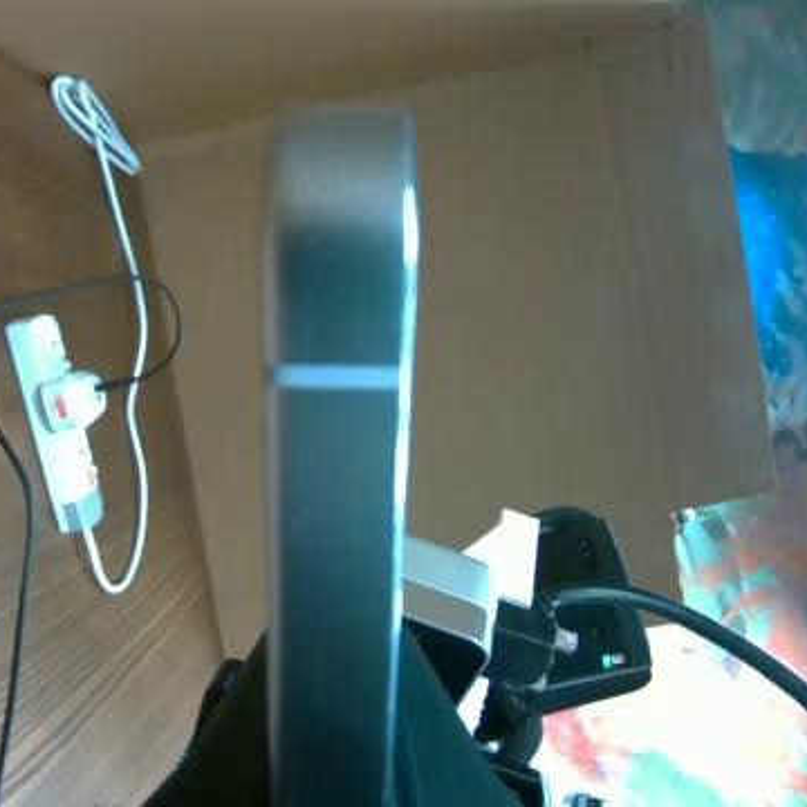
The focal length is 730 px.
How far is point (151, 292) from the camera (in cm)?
98.4
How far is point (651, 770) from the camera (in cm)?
242.2
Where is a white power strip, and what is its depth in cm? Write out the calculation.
Position in the image: (63, 400)
Edge pixels: (42, 316), (96, 522)
Apparent size = sqrt((96 - 42)^2 + (522 - 316)^2) = 213 px
Actual size ≈ 20.6 cm
Distance = focal length * actual size / apparent size = 730 * 20.6 / 213 = 70.6 cm
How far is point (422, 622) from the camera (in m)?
0.163
